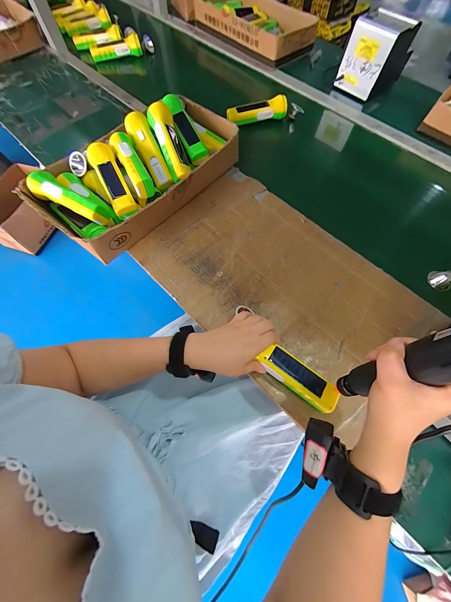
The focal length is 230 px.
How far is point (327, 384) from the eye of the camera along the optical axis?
34.8cm

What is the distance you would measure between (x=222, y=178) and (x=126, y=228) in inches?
10.92

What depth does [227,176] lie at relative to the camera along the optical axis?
563mm

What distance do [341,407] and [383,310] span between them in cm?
19.3

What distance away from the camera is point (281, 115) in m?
0.647

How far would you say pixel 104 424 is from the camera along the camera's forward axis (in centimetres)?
21.4

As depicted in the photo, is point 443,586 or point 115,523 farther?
point 443,586

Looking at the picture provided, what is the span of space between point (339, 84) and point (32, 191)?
0.904 meters

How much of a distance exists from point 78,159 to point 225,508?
69.7cm

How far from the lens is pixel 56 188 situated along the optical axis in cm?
41.4

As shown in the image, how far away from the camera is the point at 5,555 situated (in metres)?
0.131

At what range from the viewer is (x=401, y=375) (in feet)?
0.682

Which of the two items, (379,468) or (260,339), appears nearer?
(379,468)

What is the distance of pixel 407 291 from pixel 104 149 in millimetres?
647

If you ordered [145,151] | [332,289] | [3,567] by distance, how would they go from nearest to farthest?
[3,567], [332,289], [145,151]

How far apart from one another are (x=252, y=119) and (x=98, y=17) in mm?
792

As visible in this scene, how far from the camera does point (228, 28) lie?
77.8 cm

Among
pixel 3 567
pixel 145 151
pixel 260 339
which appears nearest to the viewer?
pixel 3 567

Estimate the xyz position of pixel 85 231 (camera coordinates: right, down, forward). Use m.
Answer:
(-0.264, -0.131, 0.430)

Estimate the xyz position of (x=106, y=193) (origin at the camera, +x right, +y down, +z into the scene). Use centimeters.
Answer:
(-24.5, -22.2, 47.1)

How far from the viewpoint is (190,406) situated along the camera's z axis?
0.398 meters

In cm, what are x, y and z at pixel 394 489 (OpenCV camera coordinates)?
(15.9, 17.8, 21.6)
